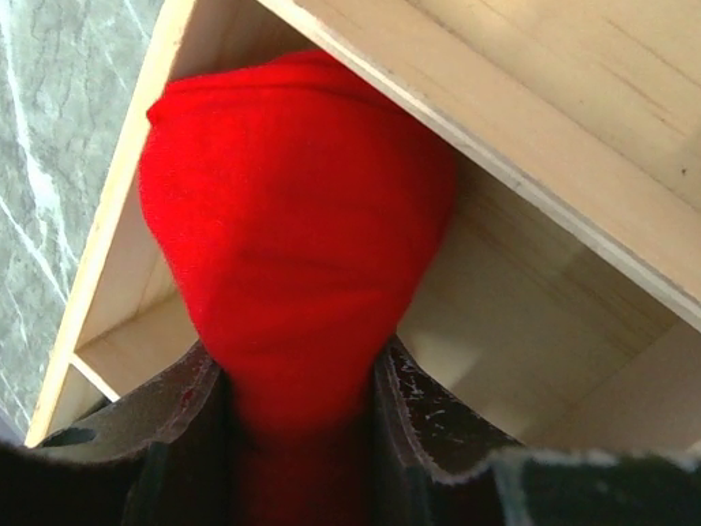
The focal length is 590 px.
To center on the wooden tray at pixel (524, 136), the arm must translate right.
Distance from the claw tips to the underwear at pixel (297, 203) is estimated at 5.5 cm.
